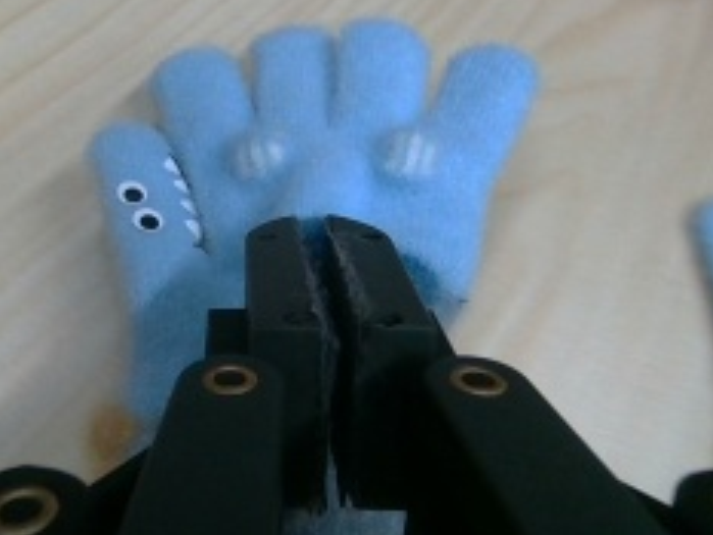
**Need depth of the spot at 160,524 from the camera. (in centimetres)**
5.2 centimetres.

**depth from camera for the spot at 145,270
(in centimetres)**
11.6 centimetres.

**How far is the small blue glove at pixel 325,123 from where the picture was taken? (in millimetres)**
151 millimetres.

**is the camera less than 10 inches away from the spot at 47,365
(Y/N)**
Y.

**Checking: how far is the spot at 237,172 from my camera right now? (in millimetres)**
135 millimetres.

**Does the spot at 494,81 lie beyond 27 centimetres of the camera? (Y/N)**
N.

